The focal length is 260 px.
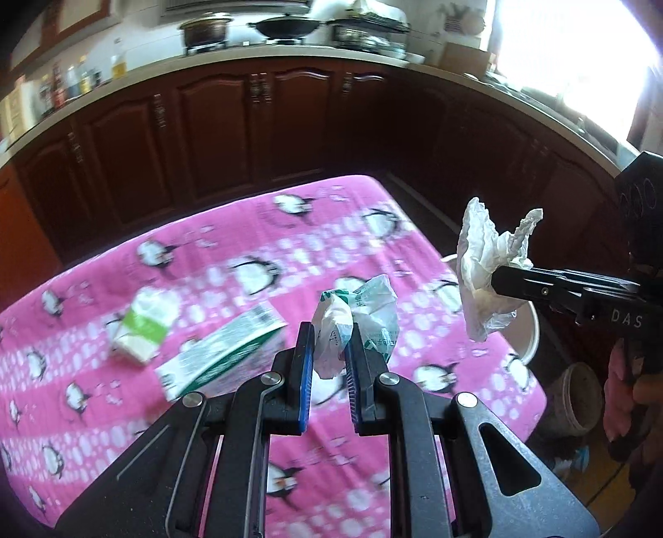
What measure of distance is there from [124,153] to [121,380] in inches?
39.13

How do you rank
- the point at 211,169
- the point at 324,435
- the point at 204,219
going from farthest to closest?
the point at 211,169 → the point at 204,219 → the point at 324,435

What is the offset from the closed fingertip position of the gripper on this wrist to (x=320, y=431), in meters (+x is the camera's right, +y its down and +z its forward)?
(-0.006, 0.109, 0.065)

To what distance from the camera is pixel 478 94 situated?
30.26 inches

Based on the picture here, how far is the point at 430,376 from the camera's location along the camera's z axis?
9.24 inches

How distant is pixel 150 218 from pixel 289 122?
80.1 cm

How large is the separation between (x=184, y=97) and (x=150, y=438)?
1.100 meters

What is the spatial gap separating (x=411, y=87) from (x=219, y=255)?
4.488 feet

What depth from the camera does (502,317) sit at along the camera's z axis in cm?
14.6

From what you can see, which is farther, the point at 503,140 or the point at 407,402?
the point at 503,140

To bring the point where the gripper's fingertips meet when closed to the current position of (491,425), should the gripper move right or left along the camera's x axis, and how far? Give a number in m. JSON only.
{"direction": "right", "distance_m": 0.045}

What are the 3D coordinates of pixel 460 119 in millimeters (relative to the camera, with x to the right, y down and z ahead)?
(619, -710, 926)

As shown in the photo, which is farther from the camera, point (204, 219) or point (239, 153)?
point (239, 153)

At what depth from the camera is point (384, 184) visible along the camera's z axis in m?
1.499

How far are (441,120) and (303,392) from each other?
53.56 inches

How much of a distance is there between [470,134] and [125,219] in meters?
1.649

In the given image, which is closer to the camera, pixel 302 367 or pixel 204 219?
pixel 302 367

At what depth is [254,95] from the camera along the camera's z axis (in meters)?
0.851

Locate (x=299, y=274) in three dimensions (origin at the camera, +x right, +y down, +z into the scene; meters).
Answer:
(-0.034, 0.004, 0.310)

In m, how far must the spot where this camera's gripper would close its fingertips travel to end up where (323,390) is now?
0.120

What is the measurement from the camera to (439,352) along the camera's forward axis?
253 millimetres

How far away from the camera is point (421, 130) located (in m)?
1.159

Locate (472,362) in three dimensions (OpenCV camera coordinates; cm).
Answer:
(16.4, 10.4, 24.3)

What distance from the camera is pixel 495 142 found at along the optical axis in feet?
2.702

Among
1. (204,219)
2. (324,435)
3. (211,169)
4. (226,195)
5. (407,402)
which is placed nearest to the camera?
(407,402)

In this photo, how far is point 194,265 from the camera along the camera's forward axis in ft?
0.916

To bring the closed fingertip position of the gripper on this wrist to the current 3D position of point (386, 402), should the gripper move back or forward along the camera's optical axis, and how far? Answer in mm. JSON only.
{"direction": "back", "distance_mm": 61}
